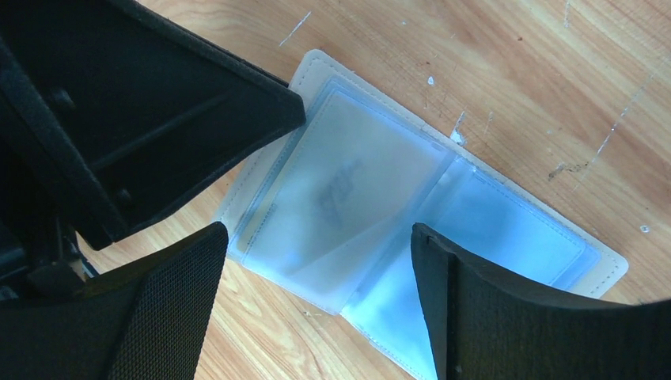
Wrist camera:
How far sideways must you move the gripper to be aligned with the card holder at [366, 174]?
right by 0.022 m

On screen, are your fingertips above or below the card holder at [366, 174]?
below

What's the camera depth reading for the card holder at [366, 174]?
0.157 m

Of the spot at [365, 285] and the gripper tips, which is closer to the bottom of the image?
the spot at [365, 285]

